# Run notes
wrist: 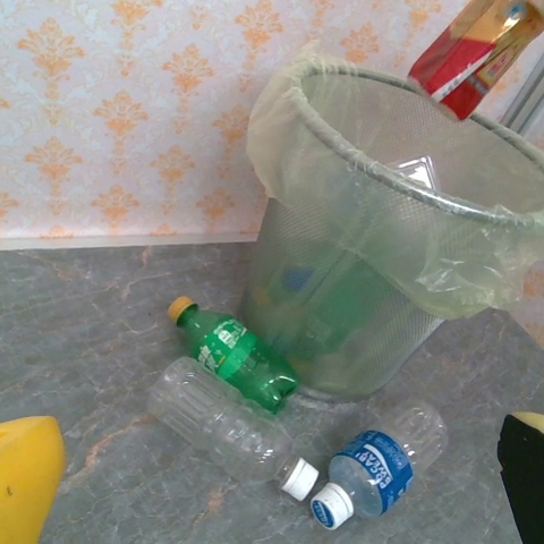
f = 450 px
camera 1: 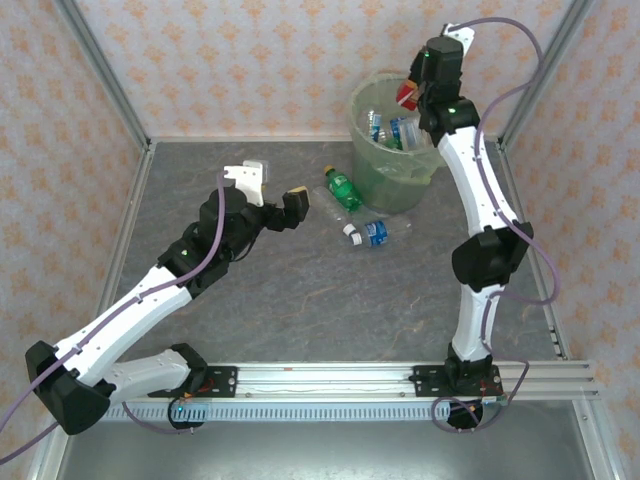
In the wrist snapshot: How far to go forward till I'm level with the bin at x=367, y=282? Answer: 25.6 centimeters.
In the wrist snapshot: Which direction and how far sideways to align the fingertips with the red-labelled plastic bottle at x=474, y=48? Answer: Right: 15.1 centimeters.
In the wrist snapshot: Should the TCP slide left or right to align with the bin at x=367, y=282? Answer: Right.
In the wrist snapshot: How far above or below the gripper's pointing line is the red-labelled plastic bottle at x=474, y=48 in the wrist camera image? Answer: Up: 8.0 centimeters.
